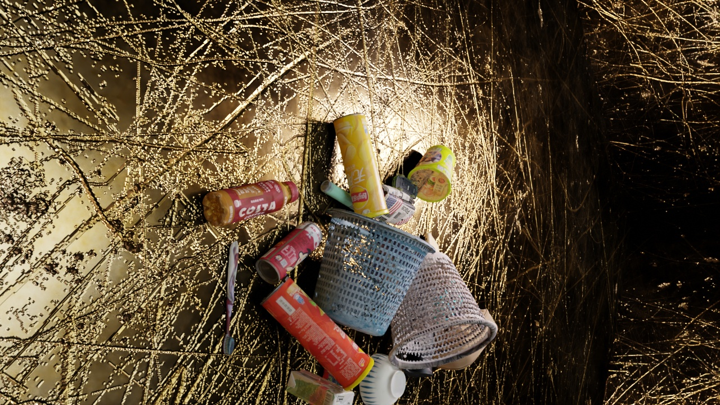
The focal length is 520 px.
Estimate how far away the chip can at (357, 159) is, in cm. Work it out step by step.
Edges: (348, 115), (372, 218)
True size across the line of sight ≈ 21.8 cm
Size in the image = √((372 - 348)² + (218 - 115)²) = 106 px
Depth = focal length · true size / size in the image = 520 · 21.8 / 106 = 106.9 cm
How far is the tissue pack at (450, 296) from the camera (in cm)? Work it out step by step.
Edges: (456, 271), (455, 320)
True size across the line of sight ≈ 13.1 cm
Size in the image = √((456 - 455)² + (320 - 271)²) = 49 px
Depth = focal length · true size / size in the image = 520 · 13.1 / 49 = 139.0 cm
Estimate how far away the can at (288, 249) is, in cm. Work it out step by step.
Edges: (261, 278), (317, 226)
True size across the line of sight ≈ 13.9 cm
Size in the image = √((317 - 261)² + (278 - 226)²) = 76 px
Depth = focal length · true size / size in the image = 520 · 13.9 / 76 = 95.1 cm
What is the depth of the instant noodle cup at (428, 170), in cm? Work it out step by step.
Edges: (433, 145), (433, 202)
True size across the line of sight ≈ 14.3 cm
Size in the image = 202 - 145 = 57 px
Depth = focal length · true size / size in the image = 520 · 14.3 / 57 = 130.5 cm
